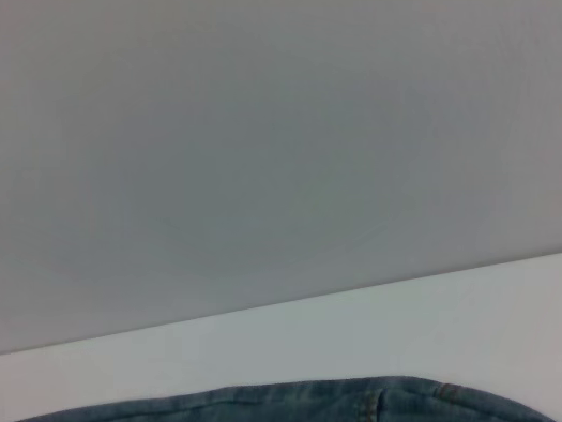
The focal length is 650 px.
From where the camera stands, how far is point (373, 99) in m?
0.322

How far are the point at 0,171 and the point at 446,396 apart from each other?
31.0 centimetres

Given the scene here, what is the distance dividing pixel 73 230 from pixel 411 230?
234mm

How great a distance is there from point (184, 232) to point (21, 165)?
11.1 centimetres

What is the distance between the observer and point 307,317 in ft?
1.387

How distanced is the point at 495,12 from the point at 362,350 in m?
0.197

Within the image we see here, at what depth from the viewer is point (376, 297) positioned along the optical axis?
0.402m

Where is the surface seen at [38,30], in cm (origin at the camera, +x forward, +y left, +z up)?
(34.5, 12.8, 9.5)

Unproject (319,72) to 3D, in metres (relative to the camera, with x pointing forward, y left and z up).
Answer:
(0.319, -0.019, 0.069)

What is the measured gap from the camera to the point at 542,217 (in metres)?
0.346

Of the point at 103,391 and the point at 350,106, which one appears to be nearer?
the point at 350,106

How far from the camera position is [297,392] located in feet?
1.229

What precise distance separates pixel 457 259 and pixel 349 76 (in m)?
0.135

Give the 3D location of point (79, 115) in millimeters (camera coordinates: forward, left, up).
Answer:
(379, 116, 56)

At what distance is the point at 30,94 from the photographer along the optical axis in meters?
0.377

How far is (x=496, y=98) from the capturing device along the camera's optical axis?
1.003ft

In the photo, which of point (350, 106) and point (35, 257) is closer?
point (350, 106)

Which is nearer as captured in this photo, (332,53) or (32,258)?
(332,53)

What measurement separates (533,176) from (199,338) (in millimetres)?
257

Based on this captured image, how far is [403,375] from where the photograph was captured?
34.2 centimetres

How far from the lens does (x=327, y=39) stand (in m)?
0.306
